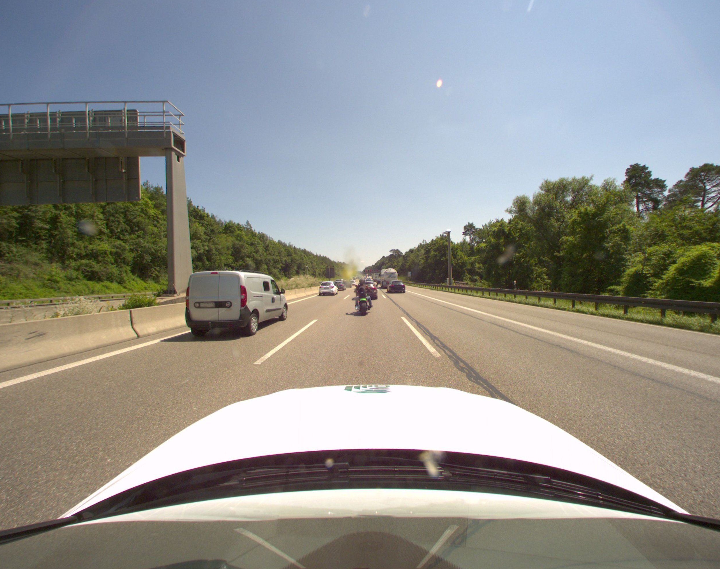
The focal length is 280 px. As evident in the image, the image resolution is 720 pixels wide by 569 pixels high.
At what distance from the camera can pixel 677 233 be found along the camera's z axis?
2472 centimetres

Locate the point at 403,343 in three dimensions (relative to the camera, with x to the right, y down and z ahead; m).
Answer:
(1.03, 1.39, 6.72)

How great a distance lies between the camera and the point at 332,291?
28.6 meters

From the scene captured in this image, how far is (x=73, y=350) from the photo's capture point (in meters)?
6.30

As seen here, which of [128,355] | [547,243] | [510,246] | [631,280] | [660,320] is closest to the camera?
[128,355]

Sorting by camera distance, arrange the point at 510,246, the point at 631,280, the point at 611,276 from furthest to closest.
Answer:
1. the point at 510,246
2. the point at 611,276
3. the point at 631,280

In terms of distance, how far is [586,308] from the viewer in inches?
486

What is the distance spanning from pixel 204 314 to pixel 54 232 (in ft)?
131

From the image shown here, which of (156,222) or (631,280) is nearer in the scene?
(631,280)

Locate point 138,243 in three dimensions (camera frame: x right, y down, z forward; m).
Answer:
(-32.10, -5.94, 40.75)

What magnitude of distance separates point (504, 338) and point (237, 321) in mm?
6866

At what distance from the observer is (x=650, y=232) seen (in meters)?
27.7

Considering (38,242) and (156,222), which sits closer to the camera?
(38,242)

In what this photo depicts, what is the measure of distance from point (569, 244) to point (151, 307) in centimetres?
3211

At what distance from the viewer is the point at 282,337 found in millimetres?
7842

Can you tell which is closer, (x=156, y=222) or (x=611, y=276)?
(x=611, y=276)

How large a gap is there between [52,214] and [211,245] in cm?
2825

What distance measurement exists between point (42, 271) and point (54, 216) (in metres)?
7.96

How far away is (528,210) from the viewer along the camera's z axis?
110ft

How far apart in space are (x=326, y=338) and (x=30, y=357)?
5825mm

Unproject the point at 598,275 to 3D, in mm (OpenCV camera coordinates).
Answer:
(22179, -804, 25725)

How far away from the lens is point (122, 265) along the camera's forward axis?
1509 inches

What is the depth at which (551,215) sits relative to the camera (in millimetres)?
30686
